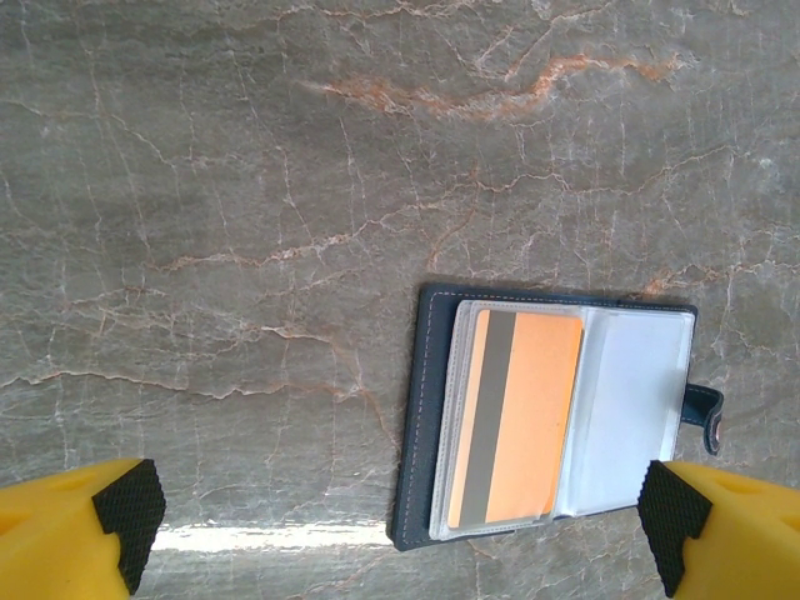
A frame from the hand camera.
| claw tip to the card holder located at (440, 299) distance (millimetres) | 96 |
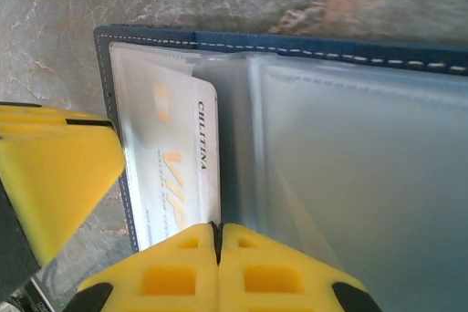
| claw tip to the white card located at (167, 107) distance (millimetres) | 42 |
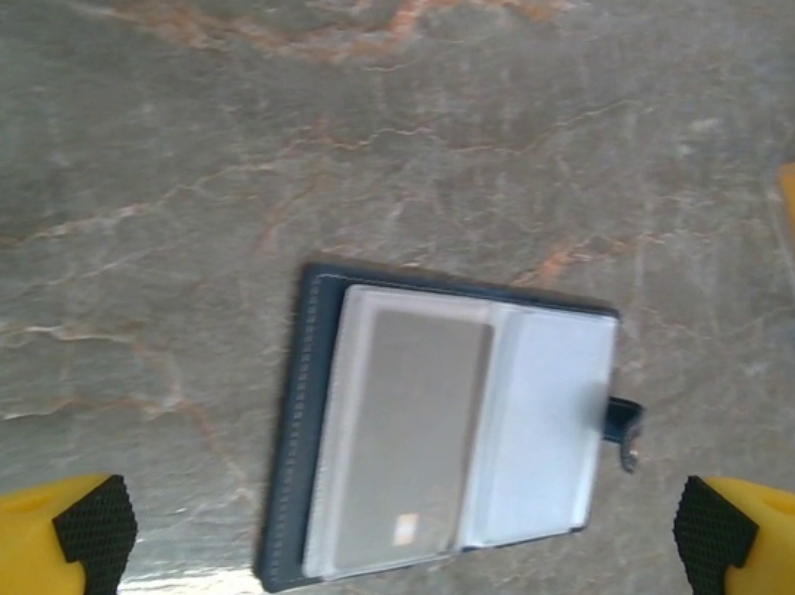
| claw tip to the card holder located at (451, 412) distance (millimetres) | 114 |
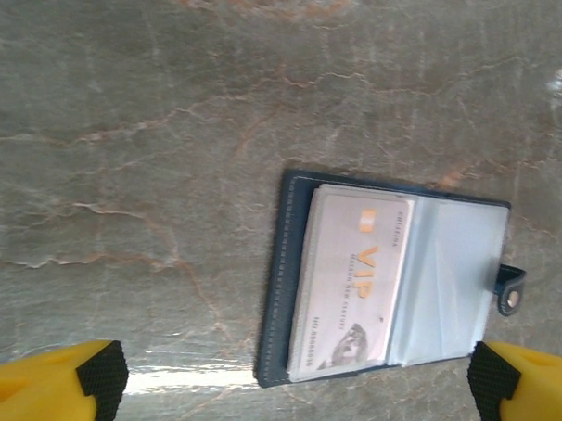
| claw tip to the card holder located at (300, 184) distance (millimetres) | 87 |
